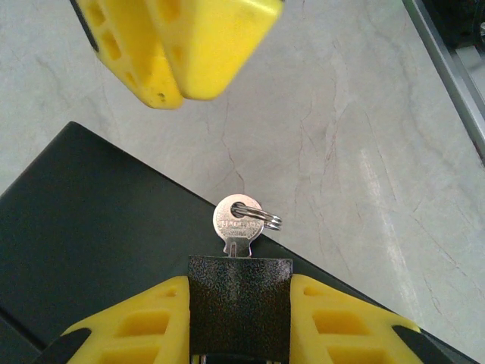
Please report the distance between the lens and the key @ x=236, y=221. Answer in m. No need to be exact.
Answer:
0.10 m
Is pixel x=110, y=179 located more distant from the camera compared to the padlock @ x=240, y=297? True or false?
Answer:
True
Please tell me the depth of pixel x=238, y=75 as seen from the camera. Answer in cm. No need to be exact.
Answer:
34 cm
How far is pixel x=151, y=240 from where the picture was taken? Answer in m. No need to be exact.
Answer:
0.11 m
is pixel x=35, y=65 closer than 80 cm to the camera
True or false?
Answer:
True
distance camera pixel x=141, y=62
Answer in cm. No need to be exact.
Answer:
11 cm
